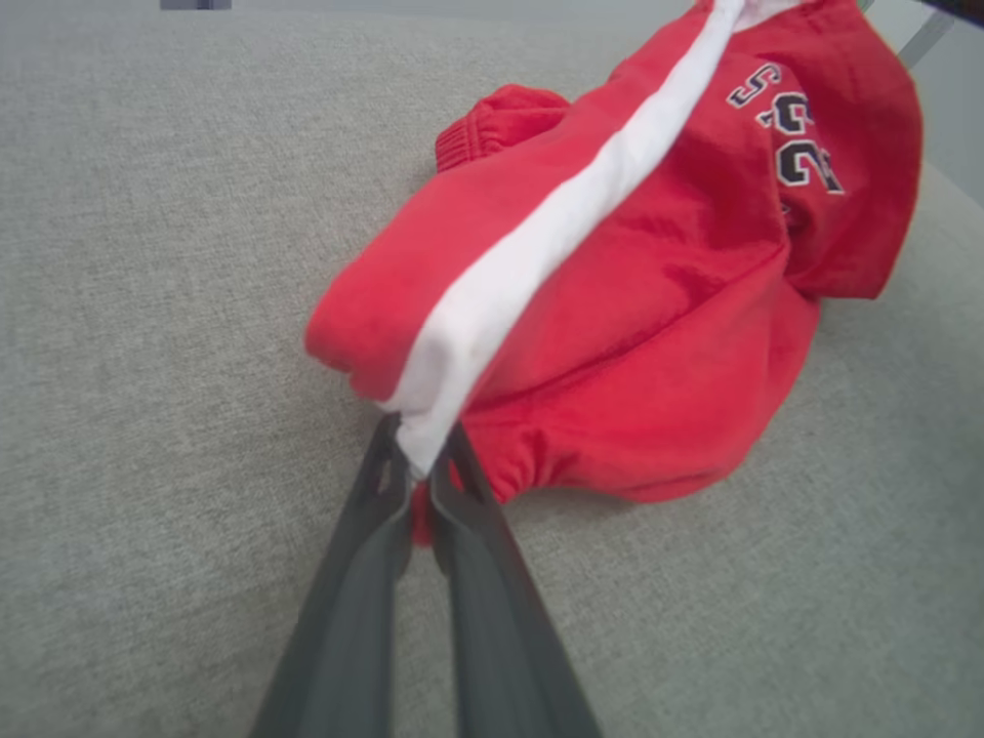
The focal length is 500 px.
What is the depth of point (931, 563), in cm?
17.8
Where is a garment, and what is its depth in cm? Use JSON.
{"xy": [573, 305], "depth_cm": 15.0}
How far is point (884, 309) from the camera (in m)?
0.25
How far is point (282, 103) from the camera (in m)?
0.22
